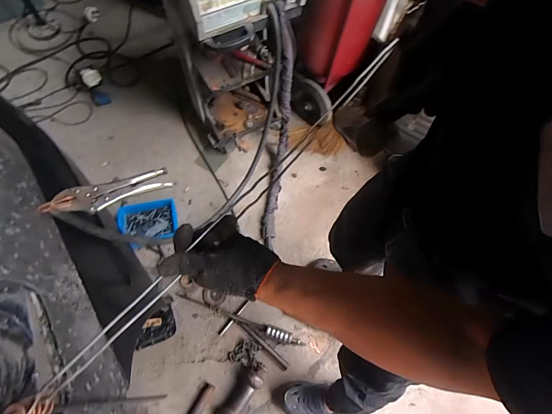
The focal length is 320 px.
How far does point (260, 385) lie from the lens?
1.099 meters

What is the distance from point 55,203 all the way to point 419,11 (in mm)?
1498

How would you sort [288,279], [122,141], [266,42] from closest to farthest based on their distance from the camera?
[288,279] → [266,42] → [122,141]

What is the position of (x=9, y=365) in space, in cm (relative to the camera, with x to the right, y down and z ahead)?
(-34.7, 20.7, 41.4)

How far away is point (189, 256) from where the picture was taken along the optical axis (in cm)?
37.2

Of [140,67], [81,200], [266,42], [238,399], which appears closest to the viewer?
[81,200]

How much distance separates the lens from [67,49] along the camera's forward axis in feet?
5.718

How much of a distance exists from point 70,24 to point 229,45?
1.493 meters

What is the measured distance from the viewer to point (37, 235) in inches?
20.70

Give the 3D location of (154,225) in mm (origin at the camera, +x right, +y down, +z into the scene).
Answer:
(-518, 78, 1347)

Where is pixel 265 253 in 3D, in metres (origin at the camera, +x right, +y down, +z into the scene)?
(-0.014, 0.060, 0.409)

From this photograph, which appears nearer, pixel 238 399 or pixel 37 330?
pixel 37 330

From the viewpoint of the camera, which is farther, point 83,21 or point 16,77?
point 83,21

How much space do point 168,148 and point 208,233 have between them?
1.229 m

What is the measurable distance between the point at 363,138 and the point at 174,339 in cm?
114.2

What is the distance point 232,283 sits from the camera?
14.61 inches

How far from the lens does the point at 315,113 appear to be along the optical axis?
1510 millimetres

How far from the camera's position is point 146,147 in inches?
58.71

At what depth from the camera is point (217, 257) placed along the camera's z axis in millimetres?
377

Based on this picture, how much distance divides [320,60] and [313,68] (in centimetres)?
4.9

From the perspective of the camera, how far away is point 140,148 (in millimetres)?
1480

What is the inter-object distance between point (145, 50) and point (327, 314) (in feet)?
6.222

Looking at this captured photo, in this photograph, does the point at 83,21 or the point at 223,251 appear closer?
the point at 223,251
